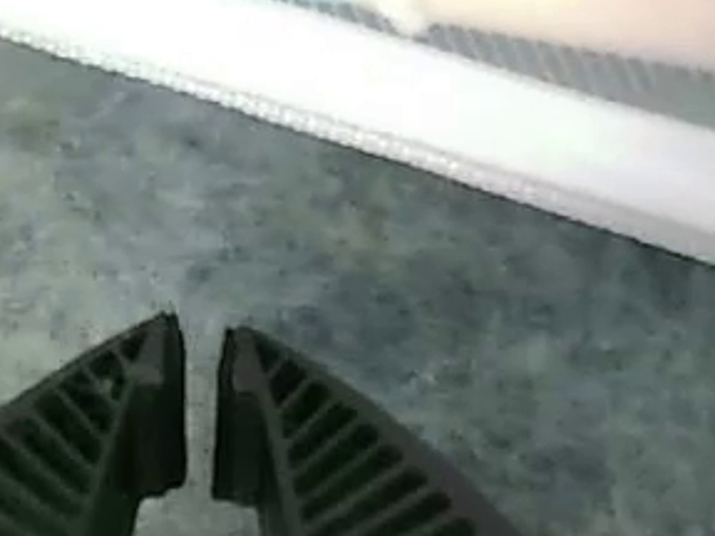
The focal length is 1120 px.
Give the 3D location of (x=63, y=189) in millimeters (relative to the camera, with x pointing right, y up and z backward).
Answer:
(-38, 10, -141)

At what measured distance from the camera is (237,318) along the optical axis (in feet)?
0.47

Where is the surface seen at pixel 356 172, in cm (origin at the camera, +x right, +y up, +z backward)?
(0.0, 1.2, -14.3)

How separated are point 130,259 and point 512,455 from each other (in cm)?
5.4

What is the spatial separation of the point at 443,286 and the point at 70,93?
0.05 meters

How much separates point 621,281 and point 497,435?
0.98 inches

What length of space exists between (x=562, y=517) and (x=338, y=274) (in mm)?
40

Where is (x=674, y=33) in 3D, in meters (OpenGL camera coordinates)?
(0.039, 0.029, -0.139)

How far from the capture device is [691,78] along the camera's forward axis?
14.5cm

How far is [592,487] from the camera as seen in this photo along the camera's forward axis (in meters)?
0.14

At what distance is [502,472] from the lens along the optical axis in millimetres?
143

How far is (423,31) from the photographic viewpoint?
140mm

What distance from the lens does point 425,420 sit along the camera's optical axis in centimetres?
14.3

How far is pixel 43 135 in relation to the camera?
0.14 meters

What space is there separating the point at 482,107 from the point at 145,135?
0.154 ft

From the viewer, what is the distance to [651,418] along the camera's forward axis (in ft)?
0.47

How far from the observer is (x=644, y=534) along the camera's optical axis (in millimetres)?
143
